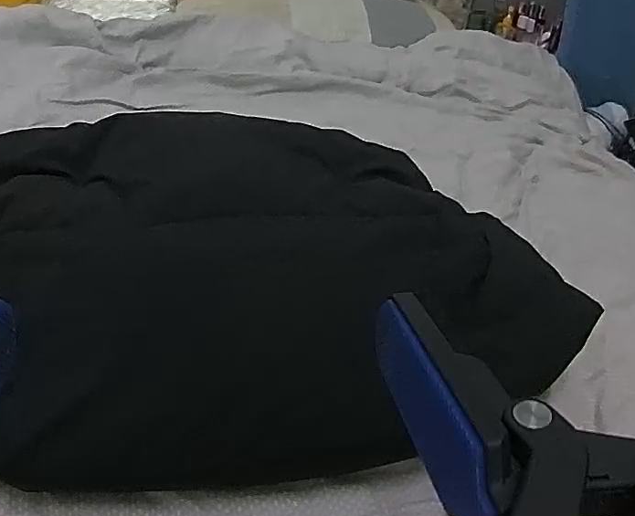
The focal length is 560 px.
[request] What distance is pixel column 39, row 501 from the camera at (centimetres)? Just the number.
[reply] 32.8
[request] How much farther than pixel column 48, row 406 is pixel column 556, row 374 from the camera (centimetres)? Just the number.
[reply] 11.8
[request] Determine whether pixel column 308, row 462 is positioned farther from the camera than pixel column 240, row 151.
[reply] nope
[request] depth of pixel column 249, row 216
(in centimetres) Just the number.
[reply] 40.5
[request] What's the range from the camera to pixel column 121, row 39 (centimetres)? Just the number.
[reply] 81.7
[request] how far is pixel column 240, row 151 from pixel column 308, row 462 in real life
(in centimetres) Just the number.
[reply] 25.0
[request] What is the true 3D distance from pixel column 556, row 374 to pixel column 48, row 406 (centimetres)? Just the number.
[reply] 38.4
